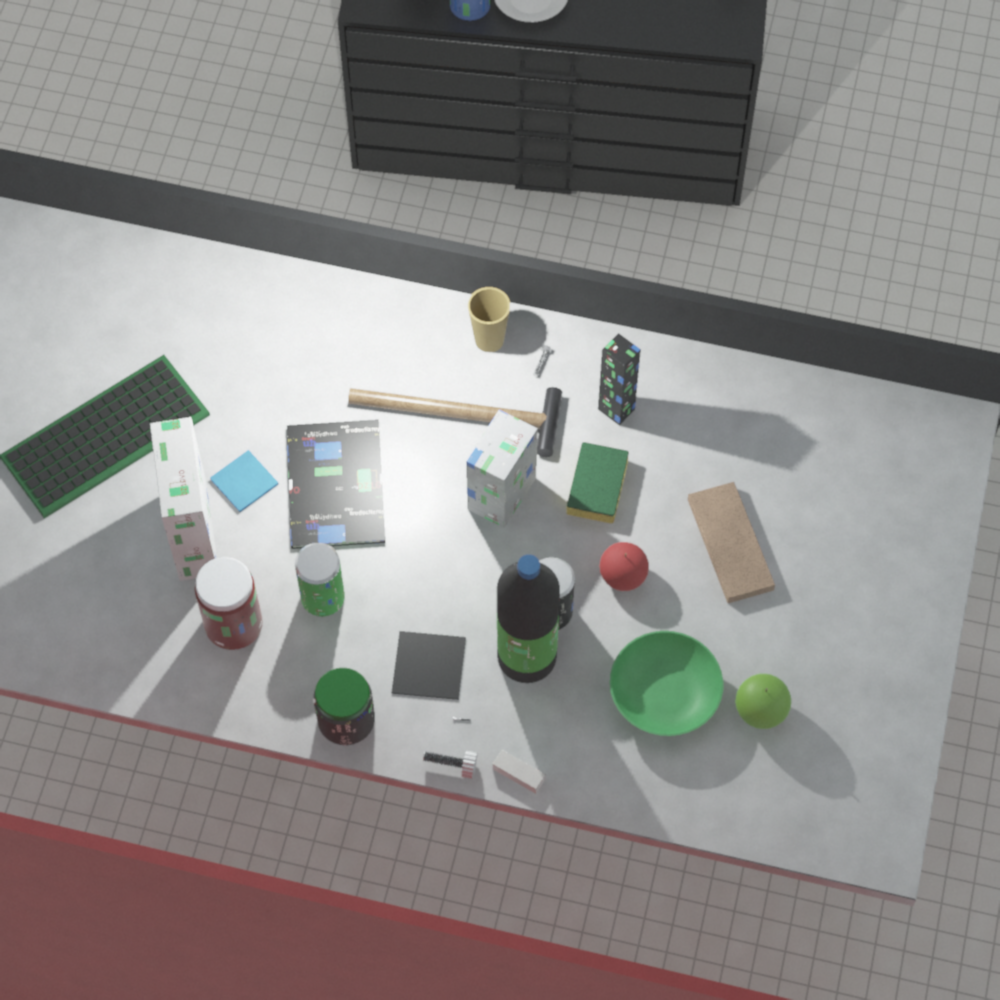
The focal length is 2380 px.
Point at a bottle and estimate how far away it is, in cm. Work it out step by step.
Location: (527, 620)
Edges: (497, 618), (558, 618)
Size in pixels = 558 − 497 = 61 px
True size ≈ 8.5 cm
Depth = focal length × true size ÷ size in pixels = 2380 × 8.5 ÷ 61 = 331.6 cm
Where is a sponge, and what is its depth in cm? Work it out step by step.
Location: (597, 482)
Edges: (573, 476), (621, 488)
Size in pixels = √((621 − 573)² + (488 − 476)²) = 49 px
True size ≈ 7.5 cm
Depth = focal length × true size ÷ size in pixels = 2380 × 7.5 ÷ 49 = 364.3 cm
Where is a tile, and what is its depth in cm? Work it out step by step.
Location: (428, 665)
Edges: (395, 662), (461, 668)
Size in pixels = √((461 − 395)² + (668 − 662)²) = 66 px
True size ≈ 9.8 cm
Depth = focal length × true size ÷ size in pixels = 2380 × 9.8 ÷ 66 = 353.4 cm
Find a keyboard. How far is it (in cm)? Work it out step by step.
Location: (100, 436)
Edges: (21, 487), (186, 384)
Size in pixels = √((186 − 21)² + (487 − 384)²) = 195 px
True size ≈ 29.9 cm
Depth = focal length × true size ÷ size in pixels = 2380 × 29.9 ÷ 195 = 364.9 cm
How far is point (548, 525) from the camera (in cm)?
359.9
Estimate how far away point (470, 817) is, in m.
4.336
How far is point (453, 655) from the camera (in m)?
3.498
